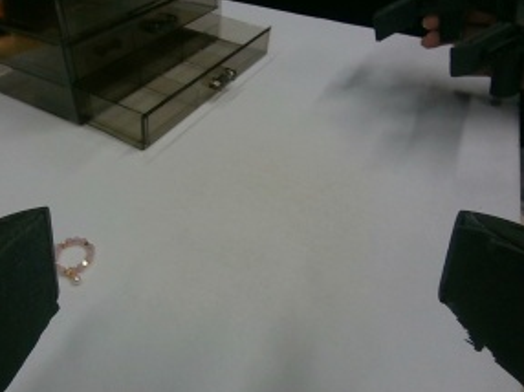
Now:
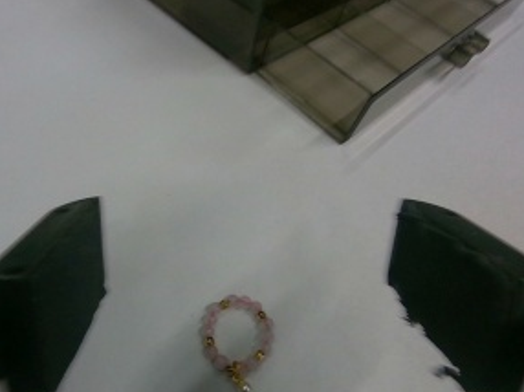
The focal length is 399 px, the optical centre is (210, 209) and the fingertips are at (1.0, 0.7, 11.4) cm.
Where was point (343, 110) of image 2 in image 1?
[137, 130]
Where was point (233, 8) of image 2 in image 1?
[57, 88]
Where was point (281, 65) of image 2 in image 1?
[103, 116]
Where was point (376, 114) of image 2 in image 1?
[166, 128]
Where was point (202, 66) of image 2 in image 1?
[50, 127]
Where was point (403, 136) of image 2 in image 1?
[186, 137]
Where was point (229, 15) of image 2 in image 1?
[58, 93]
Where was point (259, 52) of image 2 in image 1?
[84, 111]
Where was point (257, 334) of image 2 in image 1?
[84, 253]
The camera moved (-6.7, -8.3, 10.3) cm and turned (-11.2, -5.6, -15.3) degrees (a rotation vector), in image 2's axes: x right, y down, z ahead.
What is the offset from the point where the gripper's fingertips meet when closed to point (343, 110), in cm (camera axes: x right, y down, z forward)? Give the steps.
Match in image 1: (137, 130)
Lens distortion: small
With the camera's turn undone = (137, 130) rotated by (11.2, 5.6, 15.3) degrees = (208, 34)
Parallax in x = 208 - 343 = -135 px
Pixels from centre = 208 - 210 = -2 px
Depth = (focal length * move right - pixels from centre * move ahead) / parallax = (399 * (-6.7) - (-2) * 10.3) / (-135) = (-2673.3 - (-20.6)) / (-135) = -2652.7 / (-135) = 19.6 cm
Right of the camera = (x - centre x) * depth / focal length = (343 - 210) * 19.6 / 399 = 6.5 cm
Down from the camera = (y - centre y) * depth / focal length = (110 - 209) * 19.6 / 399 = -4.9 cm
From the fingertips = (right, down, depth) - fingertips = (6.5, -4.9, 19.6) - (1.0, 0.7, 11.4) = (5.5, -5.6, 8.2) cm
Between the fingers? no
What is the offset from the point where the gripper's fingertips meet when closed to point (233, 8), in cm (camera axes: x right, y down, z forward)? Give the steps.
Match in image 1: (57, 88)
Lens distortion: small
With the camera's turn undone = (57, 88) rotated by (11.2, 5.6, 15.3) degrees = (138, -32)
Parallax in x = 138 - 233 = -95 px
Pixels from centre = 138 - 210 = -72 px
Depth = (focal length * move right - pixels from centre * move ahead) / parallax = (399 * (-6.7) - (-72) * 10.3) / (-95) = (-2673.3 - (-741.6)) / (-95) = -1931.7 / (-95) = 20.3 cm
Right of the camera = (x - centre x) * depth / focal length = (233 - 210) * 20.3 / 399 = 1.2 cm
Down from the camera = (y - centre y) * depth / focal length = (8 - 209) * 20.3 / 399 = -10.2 cm
From the fingertips = (right, down, depth) - fingertips = (1.2, -10.2, 20.3) - (1.0, 0.7, 11.4) = (0.2, -10.9, 8.9) cm
Between the fingers? no
